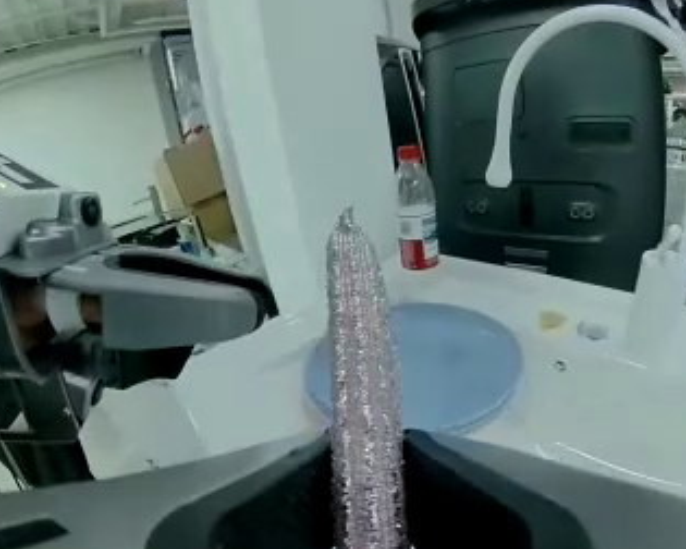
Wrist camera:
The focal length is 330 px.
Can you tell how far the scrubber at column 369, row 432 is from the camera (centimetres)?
9.0 centimetres
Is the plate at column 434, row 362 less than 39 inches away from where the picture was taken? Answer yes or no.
yes
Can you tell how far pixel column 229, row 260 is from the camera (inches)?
32.6 inches
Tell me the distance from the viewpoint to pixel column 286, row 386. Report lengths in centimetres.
38.8 centimetres
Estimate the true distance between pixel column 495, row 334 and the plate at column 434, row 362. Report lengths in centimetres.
8.5 centimetres
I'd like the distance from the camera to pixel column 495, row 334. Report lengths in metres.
0.381 metres
